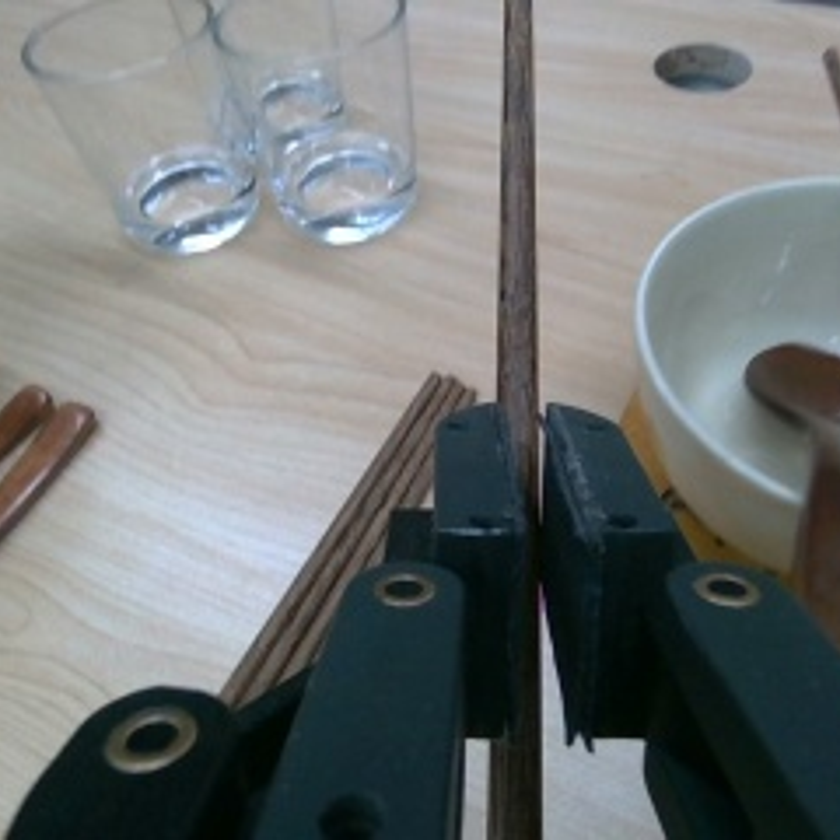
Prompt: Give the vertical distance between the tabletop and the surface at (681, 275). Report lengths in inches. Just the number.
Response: 2.3

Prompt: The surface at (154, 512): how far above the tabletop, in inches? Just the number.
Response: 0.0

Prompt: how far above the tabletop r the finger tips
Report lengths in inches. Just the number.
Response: 4.6

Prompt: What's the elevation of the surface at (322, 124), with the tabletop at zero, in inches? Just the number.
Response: 2.2

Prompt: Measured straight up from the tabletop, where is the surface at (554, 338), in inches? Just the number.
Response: 0.0

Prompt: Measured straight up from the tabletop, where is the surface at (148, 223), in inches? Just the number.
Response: 0.7

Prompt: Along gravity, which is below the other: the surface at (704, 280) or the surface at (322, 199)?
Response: surface at (322, 199)

